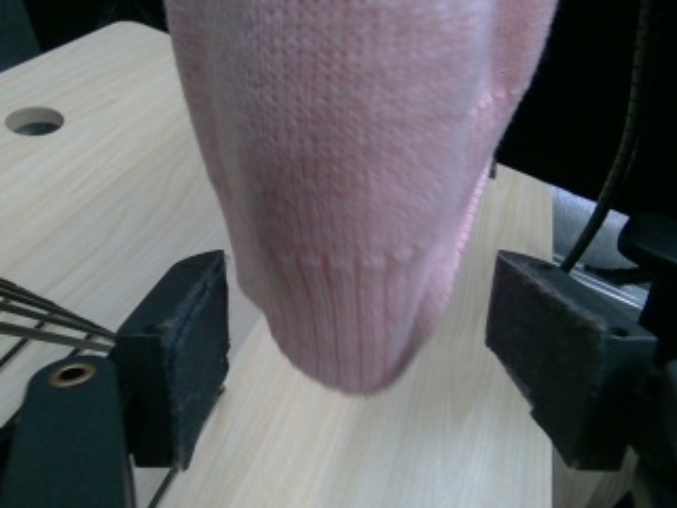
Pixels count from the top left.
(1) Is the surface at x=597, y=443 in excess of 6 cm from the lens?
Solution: Yes
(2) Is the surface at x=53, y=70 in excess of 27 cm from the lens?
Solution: Yes
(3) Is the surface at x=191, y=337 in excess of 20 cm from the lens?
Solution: No
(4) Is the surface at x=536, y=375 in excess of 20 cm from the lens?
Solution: No
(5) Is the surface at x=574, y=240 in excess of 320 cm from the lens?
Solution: No
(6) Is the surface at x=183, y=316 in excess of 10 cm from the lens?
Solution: No
